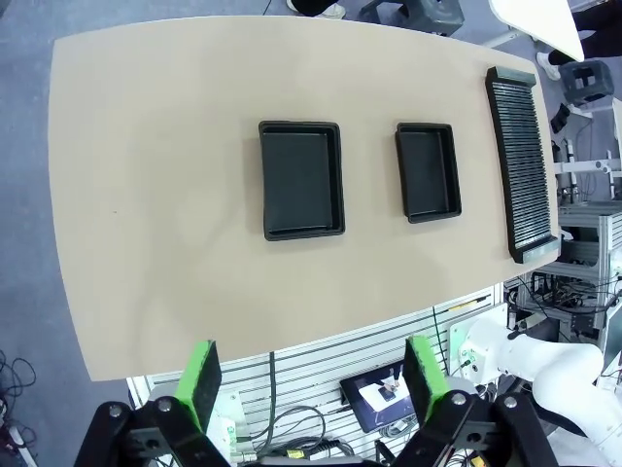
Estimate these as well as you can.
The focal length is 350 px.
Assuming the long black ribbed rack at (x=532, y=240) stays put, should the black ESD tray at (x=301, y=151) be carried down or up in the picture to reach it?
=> Down
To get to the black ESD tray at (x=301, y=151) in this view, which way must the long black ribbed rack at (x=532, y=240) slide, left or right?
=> Left
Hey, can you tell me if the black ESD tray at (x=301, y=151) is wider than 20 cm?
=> No
